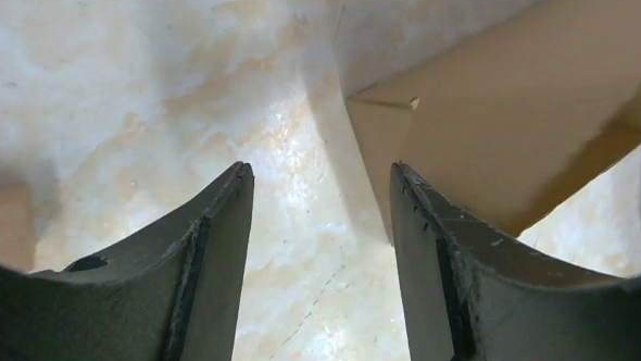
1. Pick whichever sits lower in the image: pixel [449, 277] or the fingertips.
Pixel [449, 277]
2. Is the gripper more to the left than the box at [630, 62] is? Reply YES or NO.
YES
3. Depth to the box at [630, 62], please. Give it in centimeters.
Approximately 15 cm
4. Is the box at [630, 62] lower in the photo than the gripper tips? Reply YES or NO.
NO
